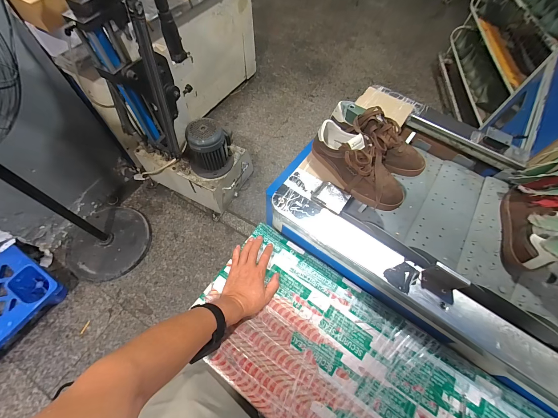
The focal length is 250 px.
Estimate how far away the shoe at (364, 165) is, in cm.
59.5
